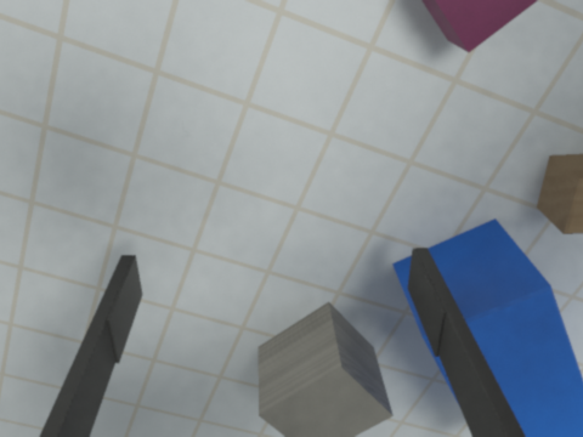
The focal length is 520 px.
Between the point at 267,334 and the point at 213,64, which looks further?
the point at 267,334

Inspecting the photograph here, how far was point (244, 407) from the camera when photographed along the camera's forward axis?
0.818 feet

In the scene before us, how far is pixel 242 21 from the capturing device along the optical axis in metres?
0.16

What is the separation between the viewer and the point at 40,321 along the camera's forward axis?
0.22 metres

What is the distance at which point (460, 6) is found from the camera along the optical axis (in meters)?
0.15

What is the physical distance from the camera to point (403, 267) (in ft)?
0.68

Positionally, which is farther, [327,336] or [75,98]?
[327,336]

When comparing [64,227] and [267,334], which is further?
[267,334]

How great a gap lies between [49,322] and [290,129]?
0.13 meters

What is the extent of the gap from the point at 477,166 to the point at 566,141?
0.03 m

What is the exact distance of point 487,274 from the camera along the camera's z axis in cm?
18.2

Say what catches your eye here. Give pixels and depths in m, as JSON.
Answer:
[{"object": "block", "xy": [321, 379], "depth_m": 0.190}]

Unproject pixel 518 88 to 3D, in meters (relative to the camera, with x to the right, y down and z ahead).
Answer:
(0.076, -0.044, 0.180)

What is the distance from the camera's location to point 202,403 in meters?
0.25

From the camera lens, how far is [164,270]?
207mm

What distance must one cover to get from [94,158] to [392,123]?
0.11m

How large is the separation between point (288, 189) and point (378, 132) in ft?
0.12

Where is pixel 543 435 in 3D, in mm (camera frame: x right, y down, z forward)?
(95, 82, 201)
